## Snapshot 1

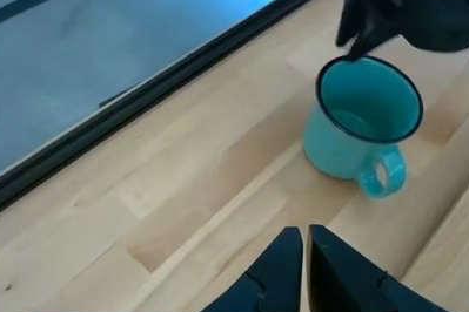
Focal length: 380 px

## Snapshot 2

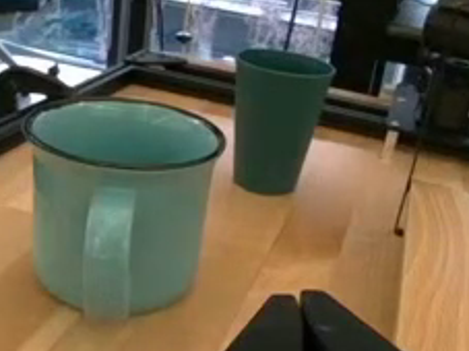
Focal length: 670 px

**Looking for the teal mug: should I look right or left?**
left

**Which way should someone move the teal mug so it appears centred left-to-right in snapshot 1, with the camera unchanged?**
left

